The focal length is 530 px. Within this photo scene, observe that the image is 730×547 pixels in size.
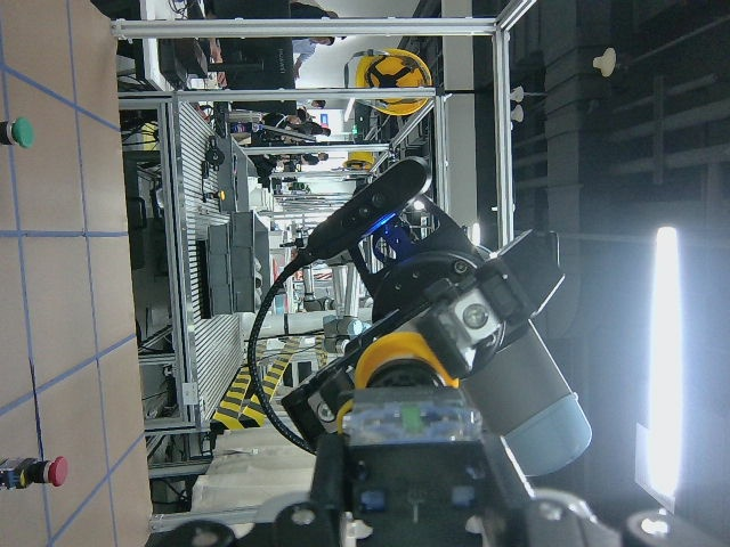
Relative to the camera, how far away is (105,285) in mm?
1081

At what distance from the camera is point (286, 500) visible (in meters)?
0.113

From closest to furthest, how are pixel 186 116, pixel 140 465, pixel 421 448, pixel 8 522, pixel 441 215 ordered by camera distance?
pixel 421 448 → pixel 441 215 → pixel 8 522 → pixel 140 465 → pixel 186 116

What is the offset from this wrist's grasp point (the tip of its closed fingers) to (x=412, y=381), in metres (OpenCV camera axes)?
(0.003, -0.021, 0.021)

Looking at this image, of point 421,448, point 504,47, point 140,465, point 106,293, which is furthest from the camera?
point 504,47

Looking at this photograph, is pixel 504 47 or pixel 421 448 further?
pixel 504 47

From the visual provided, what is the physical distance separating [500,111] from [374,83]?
0.782m

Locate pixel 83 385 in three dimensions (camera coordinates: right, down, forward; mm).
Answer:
(-514, 199, 956)

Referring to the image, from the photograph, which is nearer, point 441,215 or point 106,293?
point 441,215

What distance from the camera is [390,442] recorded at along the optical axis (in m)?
0.133

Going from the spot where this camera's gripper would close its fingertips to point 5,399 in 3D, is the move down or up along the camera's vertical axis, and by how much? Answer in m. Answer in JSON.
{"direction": "down", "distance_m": 0.112}

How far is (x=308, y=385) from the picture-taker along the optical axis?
0.236 meters

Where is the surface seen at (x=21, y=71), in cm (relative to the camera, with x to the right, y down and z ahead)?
(-52.7, -31.1, 80.0)

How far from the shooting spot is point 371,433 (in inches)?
5.36

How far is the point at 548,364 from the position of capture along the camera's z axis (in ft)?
1.364

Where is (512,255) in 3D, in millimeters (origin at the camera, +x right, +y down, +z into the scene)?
(60, -8, 220)

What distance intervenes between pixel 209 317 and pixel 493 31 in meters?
1.349

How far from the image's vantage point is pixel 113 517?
41.43 inches

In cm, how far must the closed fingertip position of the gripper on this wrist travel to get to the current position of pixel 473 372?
6.2

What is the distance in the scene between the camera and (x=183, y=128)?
6.097ft

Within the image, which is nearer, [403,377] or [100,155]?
[403,377]

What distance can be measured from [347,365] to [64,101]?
95.4 cm

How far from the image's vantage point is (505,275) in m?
0.205

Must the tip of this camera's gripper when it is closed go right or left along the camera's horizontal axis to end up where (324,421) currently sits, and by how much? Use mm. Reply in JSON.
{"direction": "left", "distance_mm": 32}

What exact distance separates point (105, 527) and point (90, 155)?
72.2 cm

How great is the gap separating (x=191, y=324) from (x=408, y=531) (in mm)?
1804

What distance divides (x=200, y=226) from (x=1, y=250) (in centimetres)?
128.9
